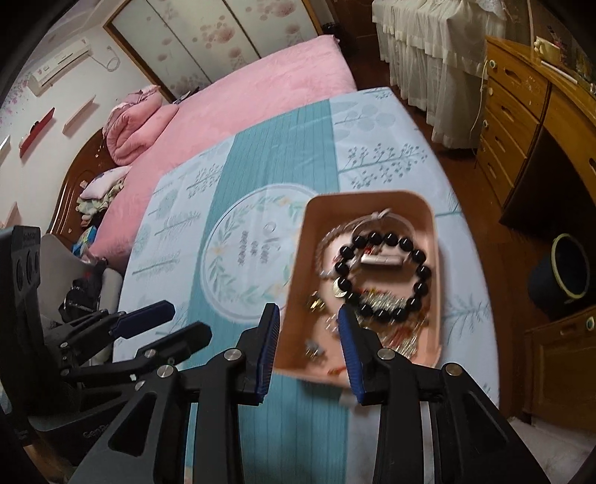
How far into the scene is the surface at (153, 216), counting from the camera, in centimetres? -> The camera is 48 centimetres from the surface at (153, 216).
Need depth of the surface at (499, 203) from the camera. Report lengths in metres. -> That's 0.78 metres.
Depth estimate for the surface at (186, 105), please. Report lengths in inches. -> Close to 61 inches.
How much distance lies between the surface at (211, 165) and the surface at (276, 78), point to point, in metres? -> It's about 0.86 metres.
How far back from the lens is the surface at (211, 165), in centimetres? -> The surface at (211, 165) sits about 46 centimetres away.
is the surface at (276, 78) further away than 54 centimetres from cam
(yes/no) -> yes
